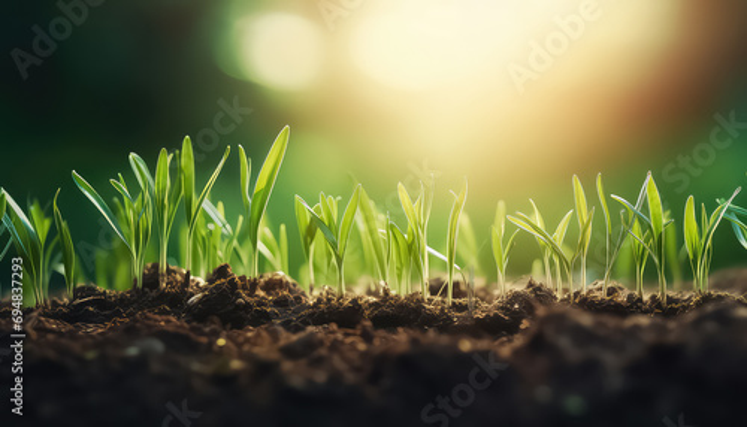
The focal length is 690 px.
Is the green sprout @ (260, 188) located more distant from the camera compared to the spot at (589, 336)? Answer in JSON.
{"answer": true}
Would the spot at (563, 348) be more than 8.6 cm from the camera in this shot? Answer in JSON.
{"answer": true}
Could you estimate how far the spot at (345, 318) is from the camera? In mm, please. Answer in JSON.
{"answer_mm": 259}
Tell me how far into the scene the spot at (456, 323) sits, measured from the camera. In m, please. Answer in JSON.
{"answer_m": 0.256}
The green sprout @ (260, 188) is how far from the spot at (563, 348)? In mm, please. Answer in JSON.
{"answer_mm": 151}
